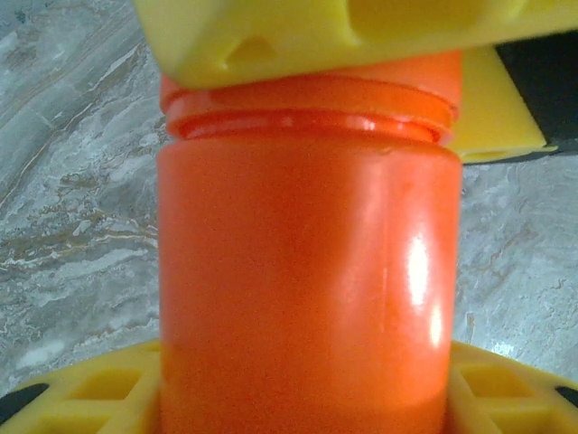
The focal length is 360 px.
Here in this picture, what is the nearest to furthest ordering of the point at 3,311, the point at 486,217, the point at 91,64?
1. the point at 3,311
2. the point at 486,217
3. the point at 91,64

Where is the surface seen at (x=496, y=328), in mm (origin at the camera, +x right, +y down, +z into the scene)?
(161, 88, 278)

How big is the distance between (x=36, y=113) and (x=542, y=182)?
1.541ft

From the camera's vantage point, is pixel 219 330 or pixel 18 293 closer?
pixel 219 330

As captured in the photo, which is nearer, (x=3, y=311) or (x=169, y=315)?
(x=169, y=315)

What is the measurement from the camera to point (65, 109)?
0.32 meters

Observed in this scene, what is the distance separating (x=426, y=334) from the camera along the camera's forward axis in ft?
0.18

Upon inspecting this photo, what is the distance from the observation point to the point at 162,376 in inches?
2.42

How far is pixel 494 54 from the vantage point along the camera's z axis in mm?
82

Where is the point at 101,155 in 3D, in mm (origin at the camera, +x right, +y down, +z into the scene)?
(-169, -55, 310)

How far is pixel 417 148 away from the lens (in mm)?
53

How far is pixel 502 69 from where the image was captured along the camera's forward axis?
0.08 metres

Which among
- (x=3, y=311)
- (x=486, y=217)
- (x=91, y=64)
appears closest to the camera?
(x=3, y=311)

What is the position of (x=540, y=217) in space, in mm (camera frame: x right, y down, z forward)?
(220, 0, 313)

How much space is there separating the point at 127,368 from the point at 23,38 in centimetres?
42.0

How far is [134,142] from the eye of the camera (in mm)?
316

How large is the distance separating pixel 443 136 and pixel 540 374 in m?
0.05

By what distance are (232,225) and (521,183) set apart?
350 millimetres

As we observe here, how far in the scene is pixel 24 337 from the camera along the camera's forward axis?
258 millimetres

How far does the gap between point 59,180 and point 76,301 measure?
0.11 meters

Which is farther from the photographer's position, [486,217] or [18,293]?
[486,217]

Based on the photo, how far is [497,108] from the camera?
0.08m

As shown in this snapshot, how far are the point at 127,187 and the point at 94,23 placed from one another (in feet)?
0.63
